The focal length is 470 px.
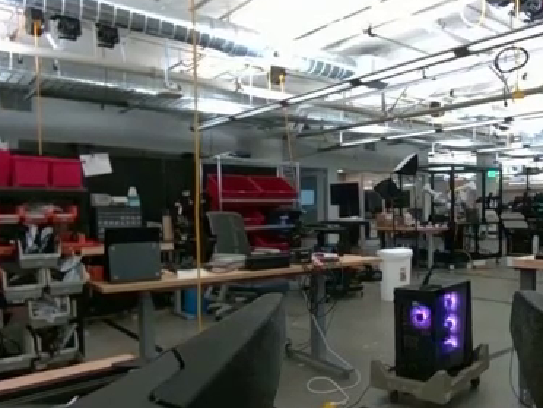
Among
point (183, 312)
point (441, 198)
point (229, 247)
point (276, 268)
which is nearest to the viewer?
point (276, 268)

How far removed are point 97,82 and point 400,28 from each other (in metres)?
2.630

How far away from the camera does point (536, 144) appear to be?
14.444 feet

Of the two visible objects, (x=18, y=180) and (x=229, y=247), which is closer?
(x=18, y=180)

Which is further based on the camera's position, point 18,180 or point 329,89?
point 329,89

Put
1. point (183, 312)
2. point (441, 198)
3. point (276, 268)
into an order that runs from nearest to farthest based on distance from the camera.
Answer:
point (276, 268) → point (183, 312) → point (441, 198)

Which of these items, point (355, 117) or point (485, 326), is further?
point (355, 117)

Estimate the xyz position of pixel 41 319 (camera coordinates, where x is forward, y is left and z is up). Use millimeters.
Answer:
(1909, 848, -437)

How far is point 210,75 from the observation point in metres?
4.618

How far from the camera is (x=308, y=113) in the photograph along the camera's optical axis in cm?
498.6

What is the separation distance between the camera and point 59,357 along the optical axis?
1.950 m

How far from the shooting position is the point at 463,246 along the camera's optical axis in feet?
14.580

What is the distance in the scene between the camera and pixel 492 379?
2.373m

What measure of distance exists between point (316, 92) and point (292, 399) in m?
3.232

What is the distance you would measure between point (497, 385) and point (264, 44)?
3.063m

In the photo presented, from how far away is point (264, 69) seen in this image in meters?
4.659

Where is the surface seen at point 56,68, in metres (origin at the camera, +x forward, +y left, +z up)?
(4.292, 1.741, 1.115)

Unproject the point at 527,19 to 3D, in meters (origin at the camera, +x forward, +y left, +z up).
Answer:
(3.302, -1.905, 1.379)

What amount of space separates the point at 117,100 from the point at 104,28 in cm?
95.3

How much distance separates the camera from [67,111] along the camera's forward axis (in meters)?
4.716

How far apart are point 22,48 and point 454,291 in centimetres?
357.1

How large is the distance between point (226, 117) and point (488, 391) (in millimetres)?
3639

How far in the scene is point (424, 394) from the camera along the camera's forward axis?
217.2 cm
